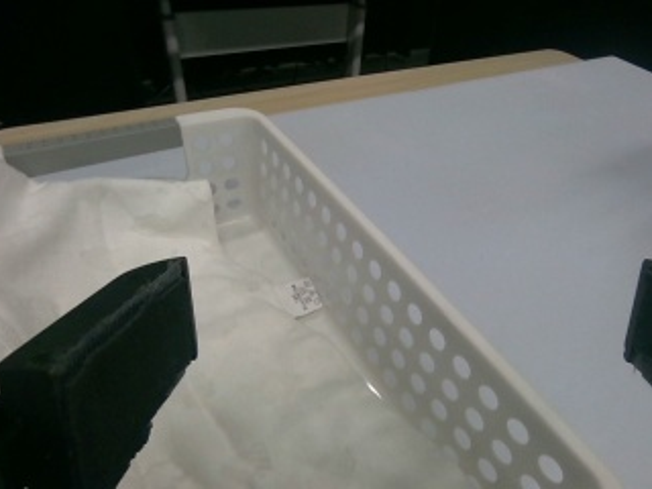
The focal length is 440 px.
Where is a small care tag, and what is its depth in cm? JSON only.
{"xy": [296, 294], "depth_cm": 24.6}
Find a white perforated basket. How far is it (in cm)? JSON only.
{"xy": [435, 369], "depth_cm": 17.7}
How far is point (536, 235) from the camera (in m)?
0.33
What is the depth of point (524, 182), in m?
0.38
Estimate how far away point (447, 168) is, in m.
0.38
